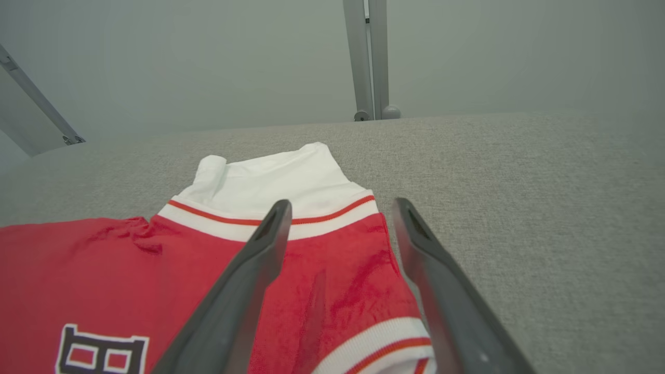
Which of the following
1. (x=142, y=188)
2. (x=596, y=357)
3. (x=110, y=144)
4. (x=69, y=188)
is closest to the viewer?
(x=596, y=357)

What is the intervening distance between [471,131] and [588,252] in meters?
0.146

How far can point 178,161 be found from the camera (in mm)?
291

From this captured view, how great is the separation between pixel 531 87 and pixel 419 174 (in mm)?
464

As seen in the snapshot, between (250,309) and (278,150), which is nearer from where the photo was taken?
(250,309)

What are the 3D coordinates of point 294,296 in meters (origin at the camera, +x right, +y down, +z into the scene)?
(-0.020, 0.060, 0.136)

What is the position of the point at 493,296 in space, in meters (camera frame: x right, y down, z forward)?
(0.082, 0.056, 0.127)

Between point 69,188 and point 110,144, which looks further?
point 110,144

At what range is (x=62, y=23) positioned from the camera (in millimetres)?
574

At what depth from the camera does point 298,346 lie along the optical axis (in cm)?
11.7

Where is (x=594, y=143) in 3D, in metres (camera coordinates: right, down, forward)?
(0.221, -0.036, 0.207)

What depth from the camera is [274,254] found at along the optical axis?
0.085m

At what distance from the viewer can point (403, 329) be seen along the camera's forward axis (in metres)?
0.110

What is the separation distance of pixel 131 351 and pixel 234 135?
0.256 metres

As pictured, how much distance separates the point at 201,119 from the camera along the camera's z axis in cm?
70.0

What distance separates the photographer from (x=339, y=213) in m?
0.163

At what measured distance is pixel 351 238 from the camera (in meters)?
0.150

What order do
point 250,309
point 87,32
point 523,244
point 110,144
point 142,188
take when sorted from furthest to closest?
point 87,32 → point 110,144 → point 142,188 → point 523,244 → point 250,309

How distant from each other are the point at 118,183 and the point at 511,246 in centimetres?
36.4

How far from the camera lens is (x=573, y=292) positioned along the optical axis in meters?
0.123

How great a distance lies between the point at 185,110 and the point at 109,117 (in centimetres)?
29.6

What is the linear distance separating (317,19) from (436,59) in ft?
0.800

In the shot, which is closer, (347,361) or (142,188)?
(347,361)
